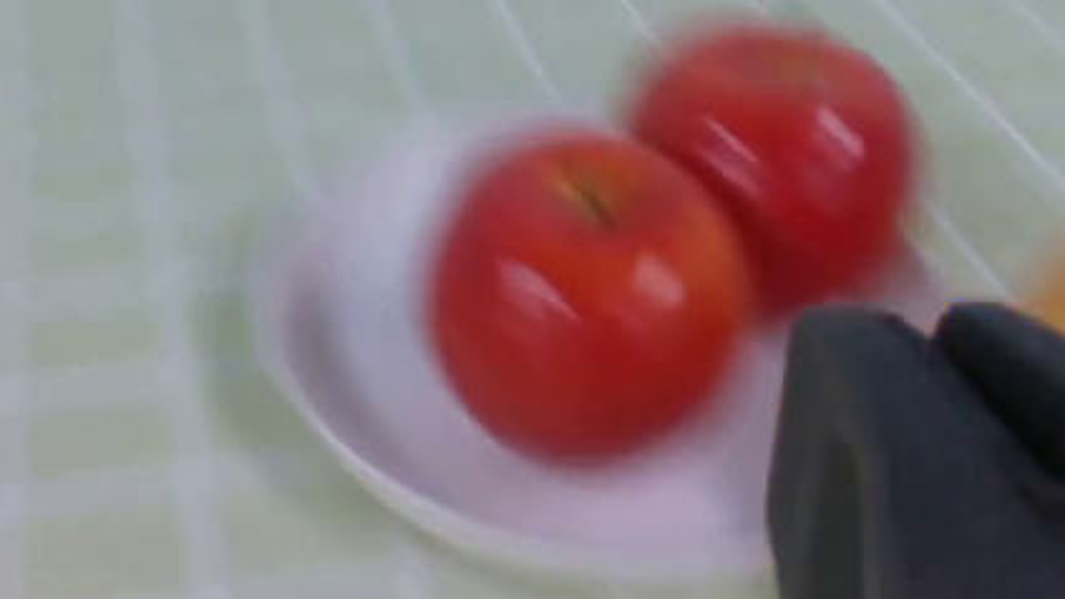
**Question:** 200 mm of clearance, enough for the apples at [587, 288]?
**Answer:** Yes

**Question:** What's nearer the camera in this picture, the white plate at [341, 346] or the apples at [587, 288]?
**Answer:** Closer: the apples

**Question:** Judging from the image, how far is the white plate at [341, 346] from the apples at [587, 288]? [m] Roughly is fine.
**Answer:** About 0.11 m.

